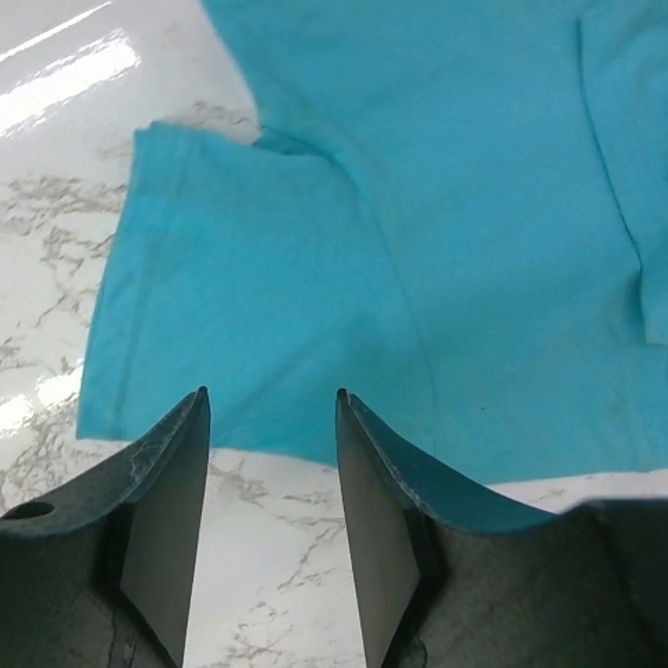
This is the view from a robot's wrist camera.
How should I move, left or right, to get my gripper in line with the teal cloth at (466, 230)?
right
